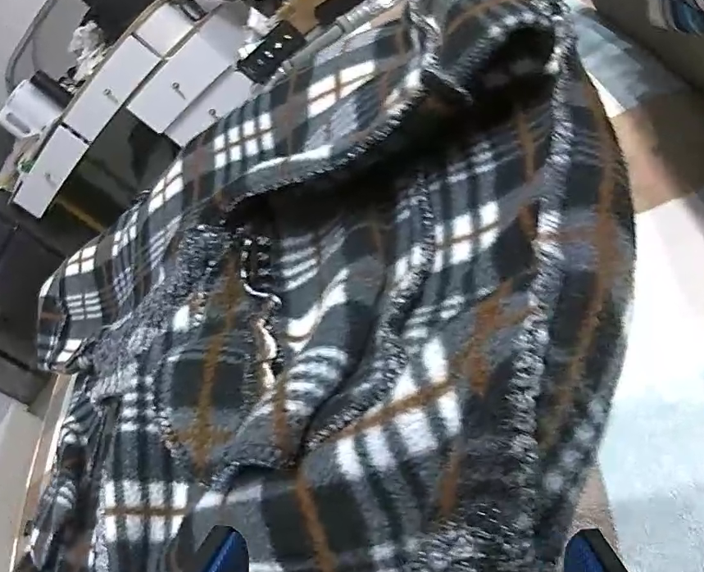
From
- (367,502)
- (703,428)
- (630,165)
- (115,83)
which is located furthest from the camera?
(115,83)

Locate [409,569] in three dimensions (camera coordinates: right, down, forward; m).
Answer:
(0.014, 0.071, 0.113)

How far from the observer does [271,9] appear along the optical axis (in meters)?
1.317

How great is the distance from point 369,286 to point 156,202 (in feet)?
0.771

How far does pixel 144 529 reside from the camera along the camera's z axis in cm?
18.7

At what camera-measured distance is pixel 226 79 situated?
1.364 meters

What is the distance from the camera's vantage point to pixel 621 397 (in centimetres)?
11.8

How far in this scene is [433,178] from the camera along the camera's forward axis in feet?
0.698

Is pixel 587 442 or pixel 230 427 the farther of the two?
pixel 230 427

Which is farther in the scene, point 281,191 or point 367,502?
point 281,191

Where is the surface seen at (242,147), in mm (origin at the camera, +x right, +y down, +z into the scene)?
(-71, -90, 314)

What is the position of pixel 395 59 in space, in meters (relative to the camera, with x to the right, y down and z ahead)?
(0.020, -0.128, 0.263)

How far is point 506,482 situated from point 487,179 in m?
0.126

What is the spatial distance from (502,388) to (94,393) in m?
0.274

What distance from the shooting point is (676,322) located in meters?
0.119

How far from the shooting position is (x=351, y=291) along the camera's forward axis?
18.4 centimetres

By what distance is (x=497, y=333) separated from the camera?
0.127 metres

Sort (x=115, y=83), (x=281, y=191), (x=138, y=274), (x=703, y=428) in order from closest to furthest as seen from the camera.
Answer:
1. (x=703, y=428)
2. (x=281, y=191)
3. (x=138, y=274)
4. (x=115, y=83)

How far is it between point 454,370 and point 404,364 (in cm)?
1.9

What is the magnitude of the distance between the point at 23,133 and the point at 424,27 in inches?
65.37

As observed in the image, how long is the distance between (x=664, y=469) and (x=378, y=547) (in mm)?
78

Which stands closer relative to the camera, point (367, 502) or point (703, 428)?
point (703, 428)

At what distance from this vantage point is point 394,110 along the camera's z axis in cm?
18.8
